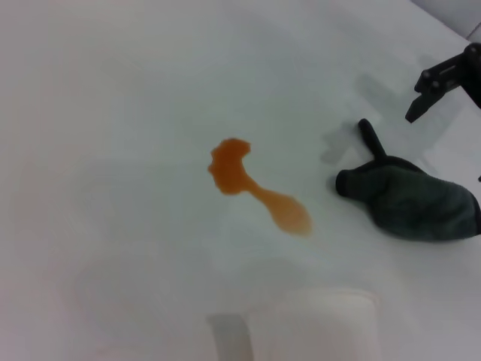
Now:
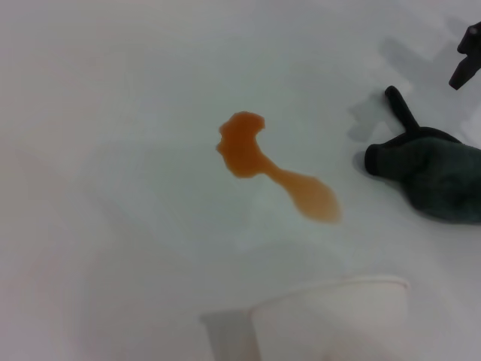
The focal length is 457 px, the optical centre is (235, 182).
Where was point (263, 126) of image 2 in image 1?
[249, 151]
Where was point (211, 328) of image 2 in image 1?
[198, 320]
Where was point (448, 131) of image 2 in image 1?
[410, 160]
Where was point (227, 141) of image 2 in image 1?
[217, 163]
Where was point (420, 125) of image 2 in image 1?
[387, 154]
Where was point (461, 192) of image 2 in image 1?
[417, 214]
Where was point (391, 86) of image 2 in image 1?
[364, 119]
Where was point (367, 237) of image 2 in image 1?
[335, 249]
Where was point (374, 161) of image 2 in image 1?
[344, 184]
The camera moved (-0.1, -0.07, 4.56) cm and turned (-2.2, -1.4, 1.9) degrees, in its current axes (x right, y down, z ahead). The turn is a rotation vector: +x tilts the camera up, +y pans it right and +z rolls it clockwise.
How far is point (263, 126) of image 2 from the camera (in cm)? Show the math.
In image 1: (249, 151)
Lens distortion: small
Corrected for the turn = (249, 151) rotated by (2.2, 1.4, -1.9) degrees = (259, 133)
Disparity in y = 133 − 126 = 7 px, too small to triangulate
Depth ≈ 31.7 cm
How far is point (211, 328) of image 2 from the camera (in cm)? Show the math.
In image 1: (198, 320)
Lens distortion: small
Corrected for the turn = (198, 320) rotated by (2.2, 1.4, -1.9) degrees = (214, 302)
Disparity in y = 302 − 328 = -26 px
Pixels from centre = 302 − 182 = 120 px
Depth = (focal length × move down − pixels from centre × move ahead) ÷ disparity = (457 × (-0.07) − 120 × 4.56) ÷ (-26) = (-31.99 − 547.2) ÷ (-26) = -579.19 ÷ (-26) = 22.3 cm
